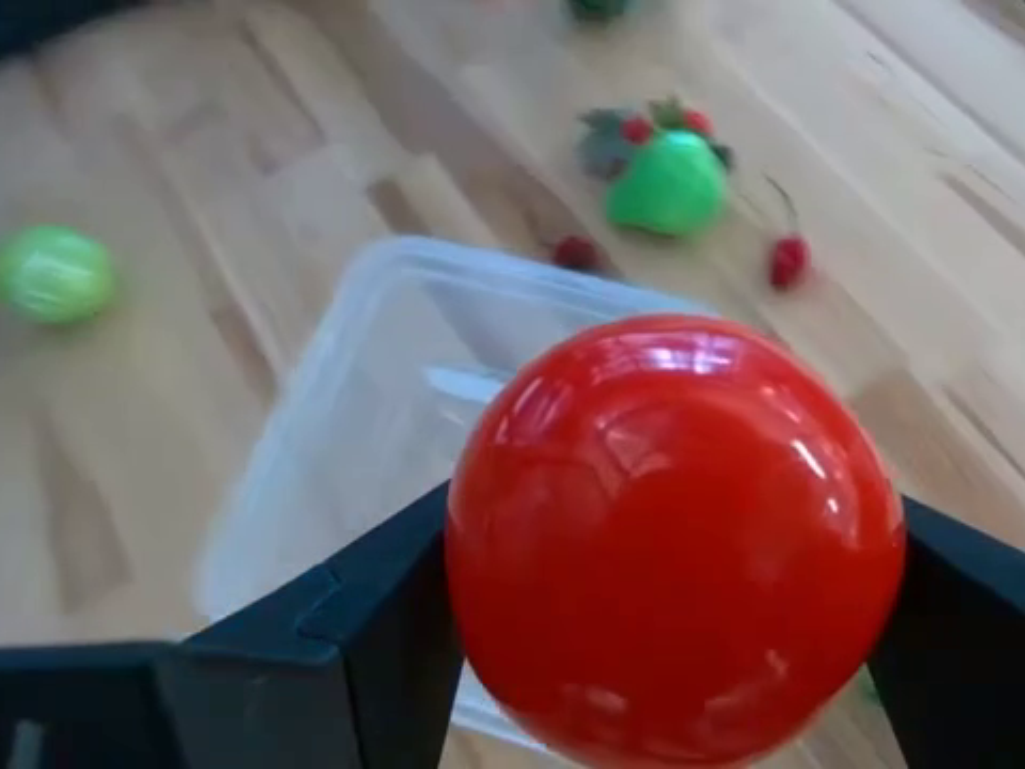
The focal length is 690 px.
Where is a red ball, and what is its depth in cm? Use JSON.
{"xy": [677, 543], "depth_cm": 7.1}
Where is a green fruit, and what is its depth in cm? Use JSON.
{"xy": [52, 265], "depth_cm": 34.1}
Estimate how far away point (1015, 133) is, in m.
0.378
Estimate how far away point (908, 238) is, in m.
0.356
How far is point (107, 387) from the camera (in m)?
0.350
